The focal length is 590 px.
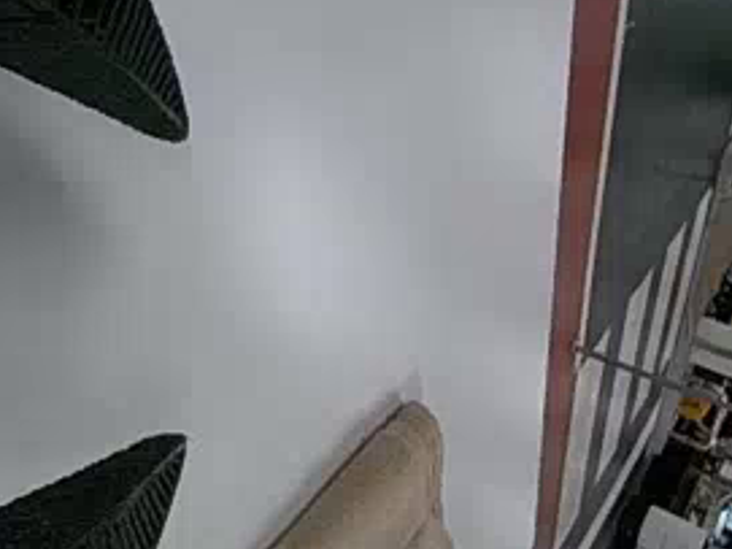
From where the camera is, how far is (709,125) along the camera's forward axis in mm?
4530

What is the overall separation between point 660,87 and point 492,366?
3416 mm

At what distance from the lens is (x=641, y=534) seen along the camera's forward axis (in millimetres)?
6761

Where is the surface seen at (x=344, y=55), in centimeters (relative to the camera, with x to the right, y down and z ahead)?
(-0.9, -10.1, 27.4)

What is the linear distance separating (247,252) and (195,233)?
28 millimetres

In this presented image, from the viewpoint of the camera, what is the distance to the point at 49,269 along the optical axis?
0.203 m

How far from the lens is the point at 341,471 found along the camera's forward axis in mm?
375

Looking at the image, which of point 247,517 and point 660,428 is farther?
point 660,428

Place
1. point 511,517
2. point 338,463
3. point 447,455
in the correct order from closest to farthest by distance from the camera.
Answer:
point 338,463 < point 447,455 < point 511,517

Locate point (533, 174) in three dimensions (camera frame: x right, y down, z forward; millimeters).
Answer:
(136, -81, 467)

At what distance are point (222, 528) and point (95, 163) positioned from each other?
7.72 inches

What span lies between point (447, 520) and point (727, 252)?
25.886 ft

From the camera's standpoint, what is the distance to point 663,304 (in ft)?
16.428

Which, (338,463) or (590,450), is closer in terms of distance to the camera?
(338,463)

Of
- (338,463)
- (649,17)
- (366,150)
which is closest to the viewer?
(366,150)

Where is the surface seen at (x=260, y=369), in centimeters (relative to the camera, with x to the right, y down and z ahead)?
(-5.1, 4.7, 29.3)

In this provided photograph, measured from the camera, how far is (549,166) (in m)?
0.487

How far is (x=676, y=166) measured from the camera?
407.7 centimetres

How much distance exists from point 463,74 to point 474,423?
0.309 m

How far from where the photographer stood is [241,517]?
12.33 inches

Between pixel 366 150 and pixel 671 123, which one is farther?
pixel 671 123

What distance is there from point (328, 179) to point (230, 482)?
159mm

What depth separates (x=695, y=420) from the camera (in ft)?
24.504
